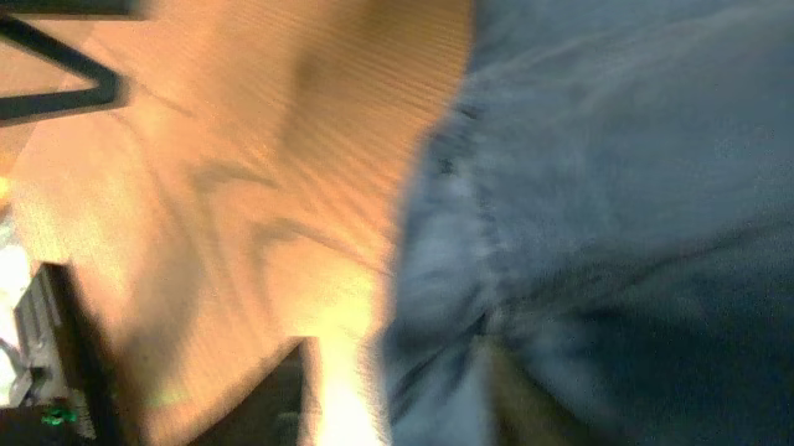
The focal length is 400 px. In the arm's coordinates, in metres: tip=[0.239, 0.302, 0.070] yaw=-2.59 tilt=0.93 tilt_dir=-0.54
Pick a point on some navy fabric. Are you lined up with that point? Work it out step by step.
Navy fabric: pixel (597, 247)
Going straight down, the gripper lands at: (501, 370)
Offset right in the picture ≈ 0.042 m
Offset up in the picture ≈ 0.045 m
Picture right, in the arm's axes = (cos(yaw), sin(yaw)) = (cos(-2.59), sin(-2.59)) = (-0.852, -0.524)
Picture up, in the arm's axes = (-sin(yaw), cos(yaw)) = (0.524, -0.852)
Move = offset right * picture right + offset up * picture up = 0.042 * (-0.852, -0.524) + 0.045 * (0.524, -0.852) = (-0.012, -0.060) m
New position = tip + move = (0.239, 0.302) + (-0.012, -0.060) = (0.227, 0.242) m
Distance to move = sqrt((-0.012)^2 + (-0.060)^2) = 0.061 m
Lined up (within 0.02 m)? 0.061 >= 0.02, so no
